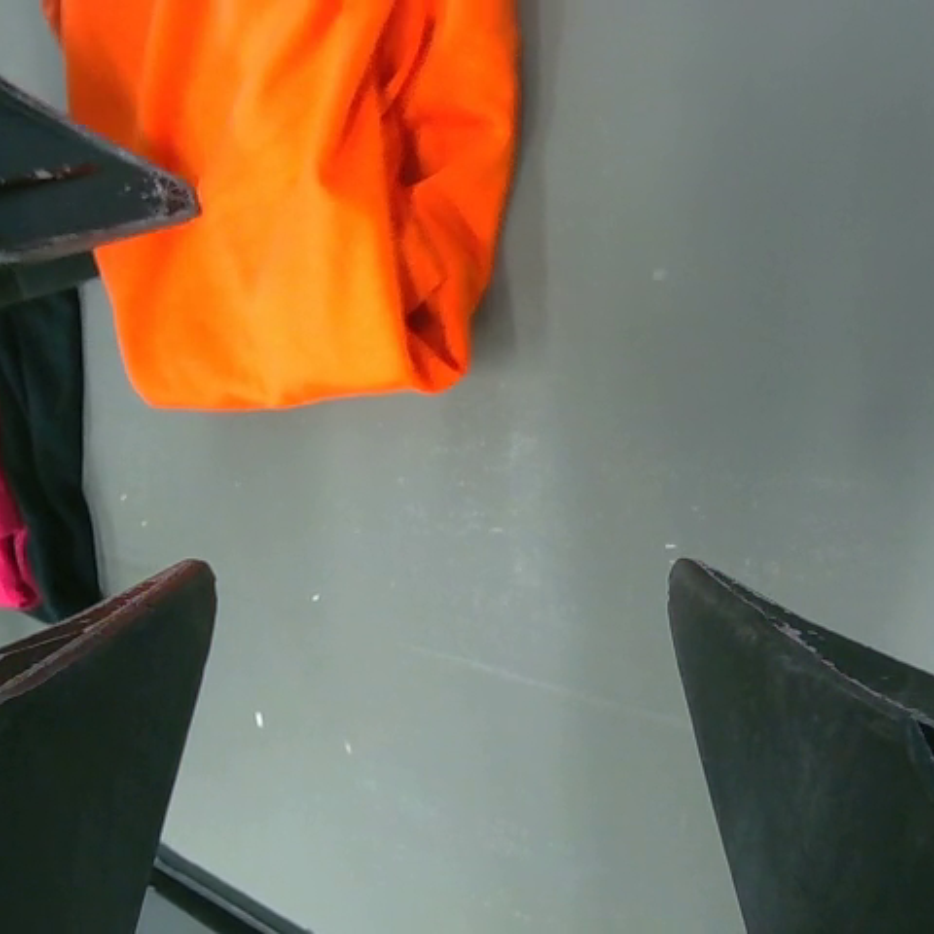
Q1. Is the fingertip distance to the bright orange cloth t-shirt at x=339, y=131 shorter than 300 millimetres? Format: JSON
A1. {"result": true}

